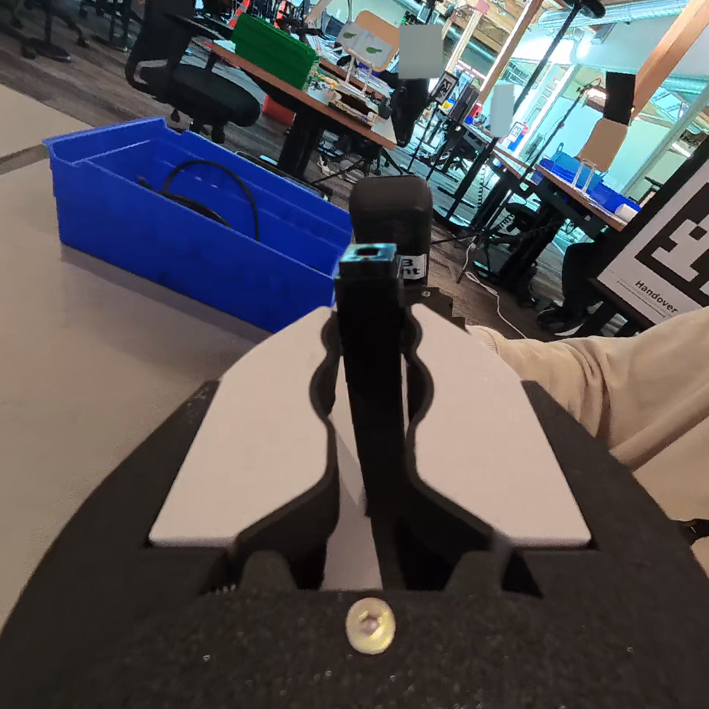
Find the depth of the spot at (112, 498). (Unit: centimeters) Looks like 7.1 centimeters.
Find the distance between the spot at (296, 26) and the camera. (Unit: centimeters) I'd say 221.4 centimeters.
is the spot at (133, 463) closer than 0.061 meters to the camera no
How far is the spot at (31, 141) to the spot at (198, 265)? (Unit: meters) Roughly 0.345 meters in a straight line.
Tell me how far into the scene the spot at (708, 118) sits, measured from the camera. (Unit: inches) Somewhere near 170.9 inches.
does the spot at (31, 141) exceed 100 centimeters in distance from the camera no
